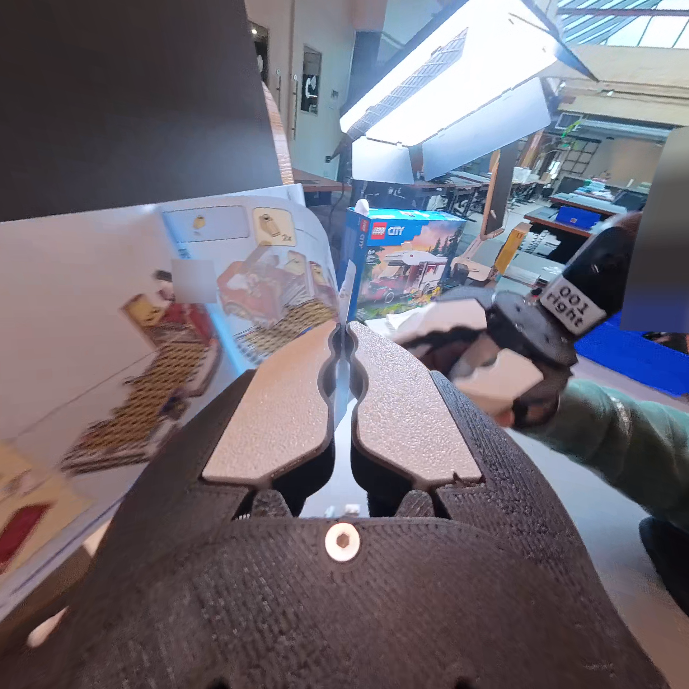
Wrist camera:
between pixel (573,224) and the open instruction booklet at (111,335) which is further from camera
Answer: pixel (573,224)
between the Lego set box at (403,265) and pixel (10,520) which is further from camera
Answer: the Lego set box at (403,265)
between pixel (676,401) and pixel (394,231) which is further from camera
Answer: pixel (676,401)
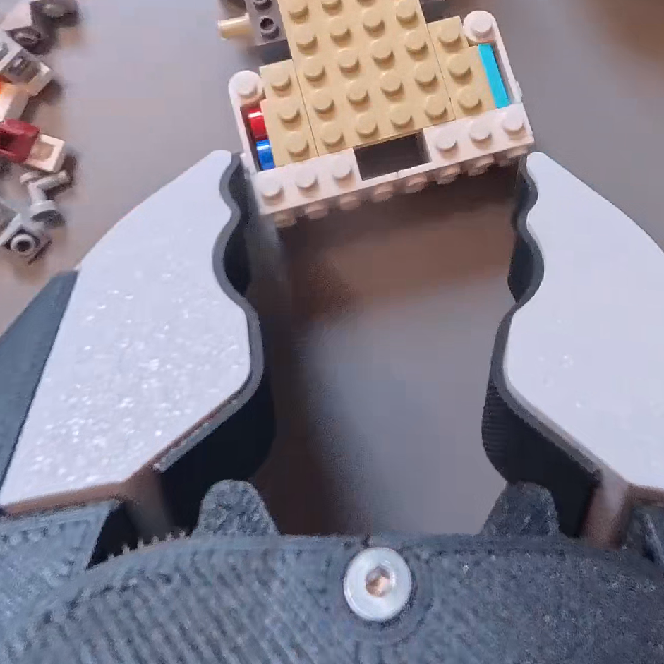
between pixel (373,329) and pixel (132,454) which is further from camera
Answer: pixel (373,329)
between pixel (128,612) and pixel (229,25) which is further from camera
Answer: pixel (229,25)
between pixel (552,412) and pixel (566,23) which is further from camera
Answer: pixel (566,23)
